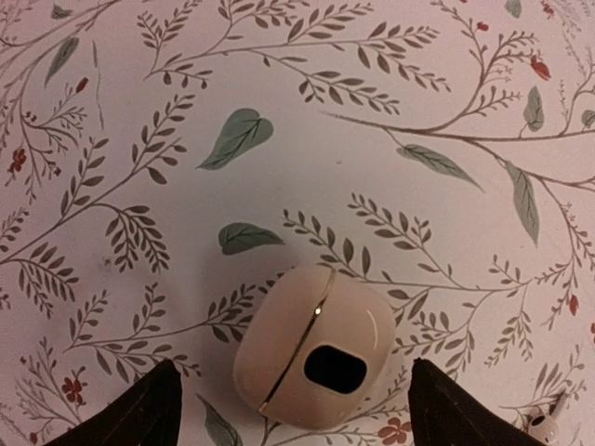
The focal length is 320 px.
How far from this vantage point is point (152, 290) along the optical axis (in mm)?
111

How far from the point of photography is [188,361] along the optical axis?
0.351 ft

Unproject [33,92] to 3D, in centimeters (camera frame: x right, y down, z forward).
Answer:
(-14.3, -6.9, 12.3)

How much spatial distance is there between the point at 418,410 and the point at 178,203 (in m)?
0.112

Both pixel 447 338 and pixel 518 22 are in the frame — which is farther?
pixel 518 22

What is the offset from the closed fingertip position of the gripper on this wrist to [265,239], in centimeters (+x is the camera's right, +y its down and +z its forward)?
(-1.1, -4.4, 2.1)

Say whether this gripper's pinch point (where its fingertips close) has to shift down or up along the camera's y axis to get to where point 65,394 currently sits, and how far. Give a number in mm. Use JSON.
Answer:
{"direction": "down", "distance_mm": 27}

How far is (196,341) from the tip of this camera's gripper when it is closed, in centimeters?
4.0

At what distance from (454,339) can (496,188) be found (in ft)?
0.220

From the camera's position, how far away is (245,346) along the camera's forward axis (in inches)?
3.56

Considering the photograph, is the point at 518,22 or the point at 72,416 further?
the point at 518,22

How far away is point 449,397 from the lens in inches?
2.65

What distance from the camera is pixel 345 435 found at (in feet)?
0.340

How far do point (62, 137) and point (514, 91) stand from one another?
0.224m

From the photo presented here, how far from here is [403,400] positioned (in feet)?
0.348

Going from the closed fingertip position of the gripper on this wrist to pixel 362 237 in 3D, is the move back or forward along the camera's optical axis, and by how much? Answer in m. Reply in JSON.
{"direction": "forward", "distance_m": 0.021}

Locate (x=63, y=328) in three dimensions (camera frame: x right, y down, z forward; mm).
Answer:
(-100, 47, 107)

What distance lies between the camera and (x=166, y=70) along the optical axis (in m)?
0.124

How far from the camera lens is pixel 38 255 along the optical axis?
11.1cm

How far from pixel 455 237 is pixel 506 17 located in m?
0.147

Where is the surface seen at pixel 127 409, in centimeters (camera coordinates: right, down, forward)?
(-4.2, 4.7, 6.2)

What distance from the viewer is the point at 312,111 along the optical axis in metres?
0.122

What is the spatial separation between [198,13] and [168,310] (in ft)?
0.450

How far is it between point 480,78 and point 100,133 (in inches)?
7.08
